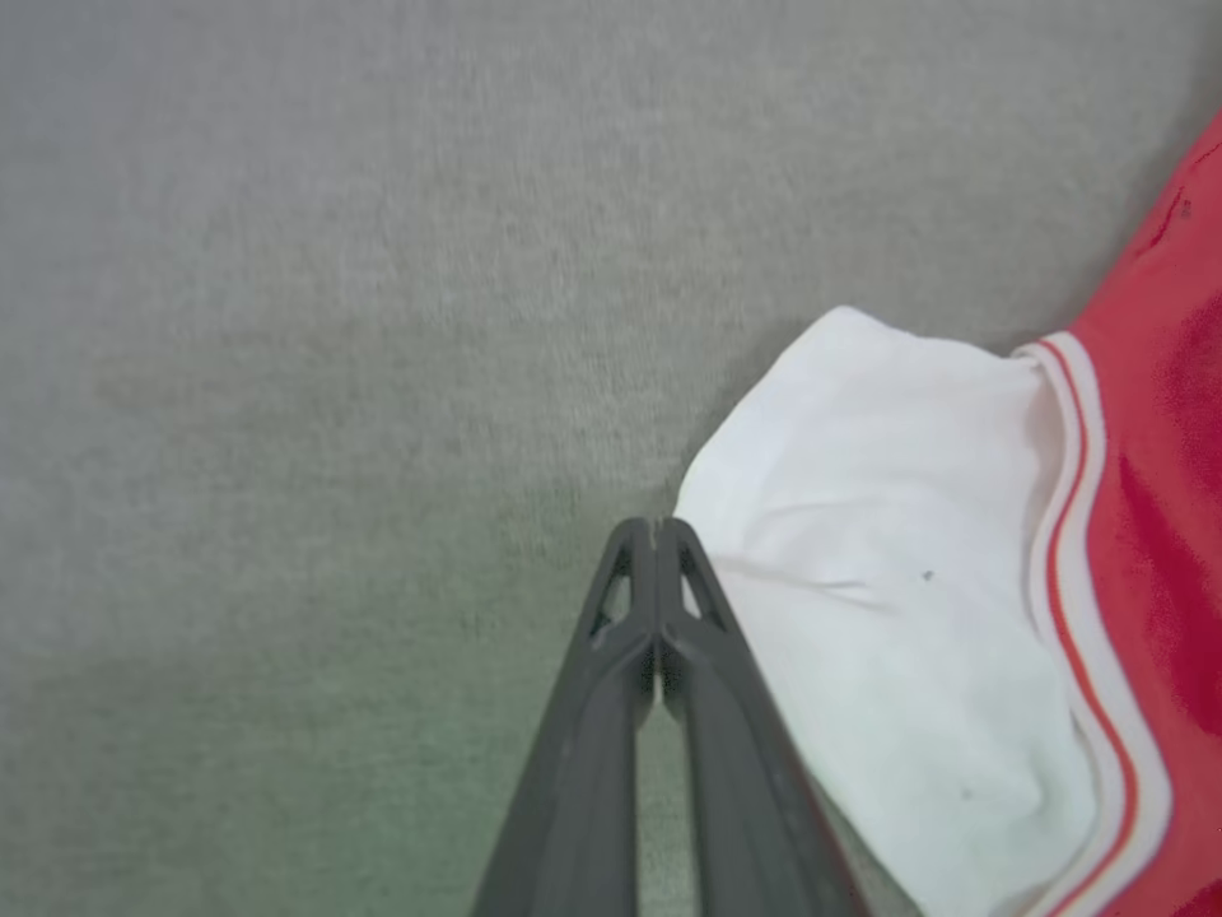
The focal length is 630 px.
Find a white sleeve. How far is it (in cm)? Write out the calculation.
Location: (891, 613)
Opposite edges: (805, 332), (1079, 853)
Span in pixels = √((1079 - 805)² + (853 - 332)²) = 589 px
Real span ≈ 12.8 cm
Depth = focal length × real span / span in pixels = 630 × 12.8 / 589 = 13.7 cm
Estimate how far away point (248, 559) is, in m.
0.139
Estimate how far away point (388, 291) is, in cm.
16.2
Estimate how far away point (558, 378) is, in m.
0.158
